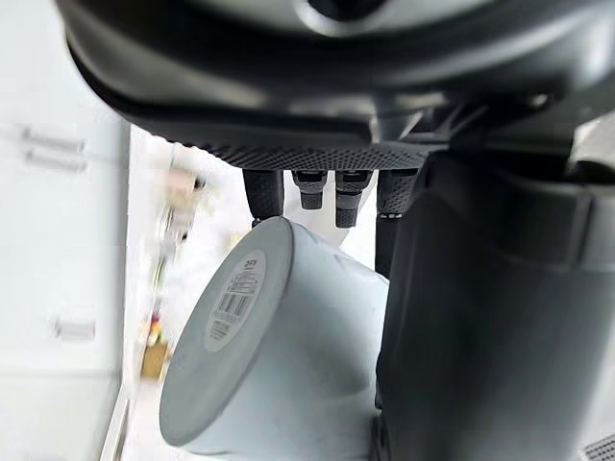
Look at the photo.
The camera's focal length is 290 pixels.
1. I want to know how far the surface at (221, 64) is from the camera.
It's roughly 46 mm from the lens.
2. I want to know how far the surface at (312, 292) is from the camera.
It's roughly 79 mm from the lens.
3. I want to know how far the white sticker @ (234, 293) is from the camera.
It's roughly 97 mm from the lens.
4. I want to know how far the surface at (172, 391) is from the camera.
It's roughly 95 mm from the lens.
5. I want to know how far the surface at (401, 308) is from the camera.
It's roughly 63 mm from the lens.
6. I want to know how far the surface at (216, 389) is from the camera.
It's roughly 75 mm from the lens.
7. Can you estimate how far the surface at (312, 292) is from the surface at (346, 298)?
Best guess: 11 mm.
